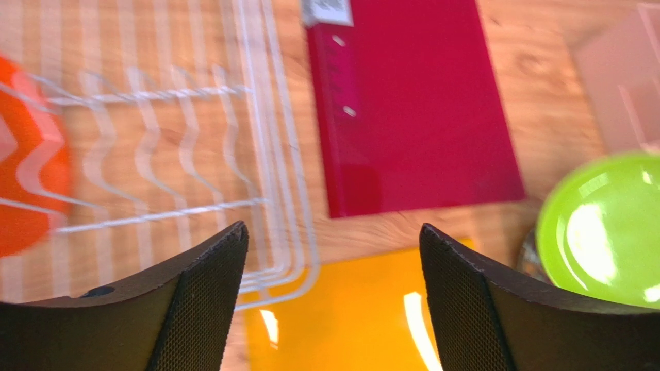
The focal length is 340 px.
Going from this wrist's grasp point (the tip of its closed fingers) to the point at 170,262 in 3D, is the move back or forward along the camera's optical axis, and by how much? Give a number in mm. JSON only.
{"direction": "back", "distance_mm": 51}

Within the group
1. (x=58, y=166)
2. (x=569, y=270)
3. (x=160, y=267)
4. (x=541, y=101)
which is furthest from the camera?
(x=541, y=101)

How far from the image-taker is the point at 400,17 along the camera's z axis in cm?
41.4

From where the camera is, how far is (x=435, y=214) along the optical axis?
36.5 cm

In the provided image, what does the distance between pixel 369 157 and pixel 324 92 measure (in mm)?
86

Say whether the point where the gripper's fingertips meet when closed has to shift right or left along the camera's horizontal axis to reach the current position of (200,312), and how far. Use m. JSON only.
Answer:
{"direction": "left", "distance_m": 0.038}

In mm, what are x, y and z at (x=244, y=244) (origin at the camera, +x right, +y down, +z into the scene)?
(-38, 24, 141)

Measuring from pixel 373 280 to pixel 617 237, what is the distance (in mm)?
251

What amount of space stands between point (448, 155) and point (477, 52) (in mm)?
158

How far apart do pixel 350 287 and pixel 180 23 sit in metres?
0.322

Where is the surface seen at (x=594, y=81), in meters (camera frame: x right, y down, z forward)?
(0.357, -0.147, 0.454)

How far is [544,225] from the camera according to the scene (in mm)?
333

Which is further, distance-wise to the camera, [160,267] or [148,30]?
[148,30]

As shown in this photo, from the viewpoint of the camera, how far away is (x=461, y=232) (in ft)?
1.205

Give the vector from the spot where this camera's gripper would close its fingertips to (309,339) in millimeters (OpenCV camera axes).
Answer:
(-22, 118, 152)

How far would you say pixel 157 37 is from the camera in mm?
338

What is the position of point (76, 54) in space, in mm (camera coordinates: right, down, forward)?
(-246, -128, 314)

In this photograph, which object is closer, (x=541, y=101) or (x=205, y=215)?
(x=205, y=215)

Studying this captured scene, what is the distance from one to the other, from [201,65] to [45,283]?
23.7 centimetres

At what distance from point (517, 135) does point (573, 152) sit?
8.6cm

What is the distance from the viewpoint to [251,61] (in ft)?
1.167

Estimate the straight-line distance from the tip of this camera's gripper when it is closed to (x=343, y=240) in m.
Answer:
0.188

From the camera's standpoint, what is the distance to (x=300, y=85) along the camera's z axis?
0.363m

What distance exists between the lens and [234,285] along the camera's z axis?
128 mm

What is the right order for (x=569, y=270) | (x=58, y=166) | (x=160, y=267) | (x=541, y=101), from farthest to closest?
(x=541, y=101) → (x=569, y=270) → (x=58, y=166) → (x=160, y=267)

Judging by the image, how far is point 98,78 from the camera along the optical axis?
1.030ft
